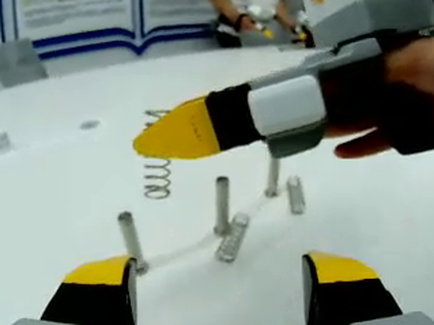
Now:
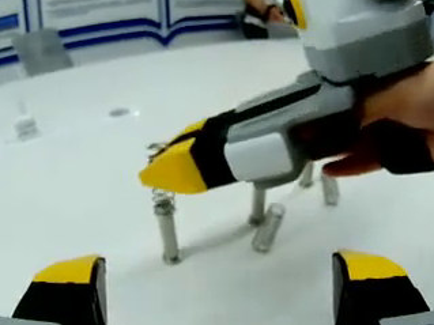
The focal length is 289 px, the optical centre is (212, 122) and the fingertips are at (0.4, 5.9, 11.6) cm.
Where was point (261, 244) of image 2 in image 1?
[226, 253]
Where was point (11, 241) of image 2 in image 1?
out of view
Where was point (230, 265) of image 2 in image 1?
[196, 274]
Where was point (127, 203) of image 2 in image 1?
[97, 214]
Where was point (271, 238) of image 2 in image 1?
[236, 247]
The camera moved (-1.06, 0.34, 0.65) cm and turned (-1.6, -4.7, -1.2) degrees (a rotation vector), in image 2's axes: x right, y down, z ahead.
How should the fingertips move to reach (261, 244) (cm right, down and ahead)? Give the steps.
Match in image 1: (226, 253)
Lens distortion: too large to triangulate
Depth by eye ≈ 21.7 cm
Right of the camera ≈ 4.0 cm
Down from the camera ≈ 9.9 cm
Offset = (right, down, depth) - fingertips = (4.0, 9.9, 21.7) - (0.4, 5.9, 11.6) = (3.6, 4.0, 10.1) cm
If I closed now, would that point be between the fingertips? no
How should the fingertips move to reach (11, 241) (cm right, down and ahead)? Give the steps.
Match in image 1: out of view, so can't triangulate
Depth by eye ≈ 21.1 cm
Right of the camera ≈ -19.4 cm
Down from the camera ≈ 11.5 cm
Offset = (right, down, depth) - fingertips = (-19.4, 11.5, 21.1) - (0.4, 5.9, 11.6) = (-19.8, 5.6, 9.5) cm
If I closed now, would that point be between the fingertips? no
